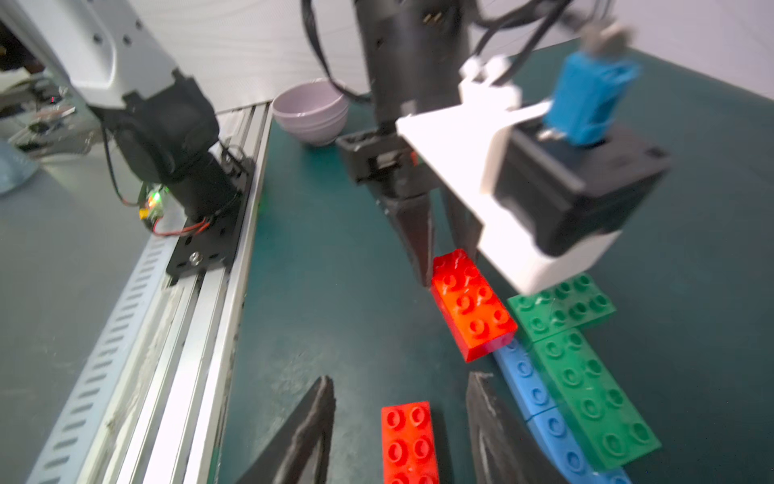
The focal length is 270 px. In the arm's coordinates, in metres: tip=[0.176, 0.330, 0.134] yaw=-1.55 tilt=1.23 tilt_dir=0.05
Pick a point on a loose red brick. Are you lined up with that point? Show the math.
Loose red brick: at (408, 440)
Spot straight below the gripper: (404, 449)
Error right in the image ≈ 0.002 m
Error up in the image ≈ 0.005 m
Image right, in the arm's axes = (cos(yaw), sin(yaw)) = (cos(-1.55), sin(-1.55)) = (0.021, -1.000)
Image up, in the arm's axes = (-sin(yaw), cos(yaw)) = (1.000, 0.021)
Move = error right * image right + error up * image up = 0.002 * (0.021, -1.000) + 0.005 * (1.000, 0.021) = (0.005, -0.002) m
Goal = tip + move = (0.176, 0.330) + (0.005, -0.002) = (0.181, 0.328) m
Length of the move = sqrt(0.005^2 + (-0.002)^2) = 0.005 m
Lined up (within 0.02 m)? 0.005 < 0.02, so yes
